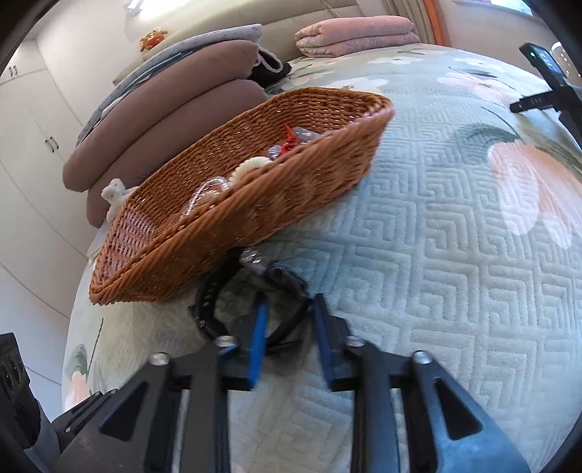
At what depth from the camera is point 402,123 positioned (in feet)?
0.711

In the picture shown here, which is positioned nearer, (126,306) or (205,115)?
(126,306)

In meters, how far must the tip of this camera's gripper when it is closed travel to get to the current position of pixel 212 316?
0.052

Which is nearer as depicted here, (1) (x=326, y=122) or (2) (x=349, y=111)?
(2) (x=349, y=111)

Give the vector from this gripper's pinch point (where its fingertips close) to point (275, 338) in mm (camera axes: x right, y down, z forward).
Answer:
(-9, 16, -15)

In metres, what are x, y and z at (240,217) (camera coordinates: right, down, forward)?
(-0.030, -0.015, 0.131)

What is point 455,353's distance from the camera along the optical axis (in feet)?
0.264

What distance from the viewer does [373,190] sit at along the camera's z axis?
0.168m

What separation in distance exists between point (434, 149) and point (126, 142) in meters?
0.613

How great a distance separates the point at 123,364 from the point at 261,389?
16.5 centimetres

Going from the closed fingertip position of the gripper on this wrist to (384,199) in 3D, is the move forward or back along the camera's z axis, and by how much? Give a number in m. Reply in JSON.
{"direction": "forward", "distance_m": 0.030}

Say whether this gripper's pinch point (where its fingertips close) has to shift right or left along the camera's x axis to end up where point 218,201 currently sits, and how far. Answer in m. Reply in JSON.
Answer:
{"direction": "left", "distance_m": 0.041}

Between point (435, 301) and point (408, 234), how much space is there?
0.165 ft

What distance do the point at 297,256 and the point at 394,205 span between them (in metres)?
0.083

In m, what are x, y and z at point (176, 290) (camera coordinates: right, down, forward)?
(-0.096, 0.041, 0.169)

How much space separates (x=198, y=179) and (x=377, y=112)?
8.72 inches

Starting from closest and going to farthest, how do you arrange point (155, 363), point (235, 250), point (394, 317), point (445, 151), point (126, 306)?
point (155, 363), point (394, 317), point (235, 250), point (445, 151), point (126, 306)

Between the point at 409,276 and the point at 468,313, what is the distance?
4.4cm

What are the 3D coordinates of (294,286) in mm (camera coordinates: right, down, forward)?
(2, 23, 114)

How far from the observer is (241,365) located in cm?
7.1

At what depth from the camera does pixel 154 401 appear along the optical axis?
0.044 m

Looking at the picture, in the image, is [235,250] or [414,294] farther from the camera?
[235,250]

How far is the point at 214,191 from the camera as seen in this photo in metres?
0.202

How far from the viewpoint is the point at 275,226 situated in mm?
166

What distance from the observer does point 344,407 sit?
0.088 metres

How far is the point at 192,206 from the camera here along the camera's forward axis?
197 mm

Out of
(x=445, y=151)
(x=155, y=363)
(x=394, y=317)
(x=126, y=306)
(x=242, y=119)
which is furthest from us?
(x=242, y=119)
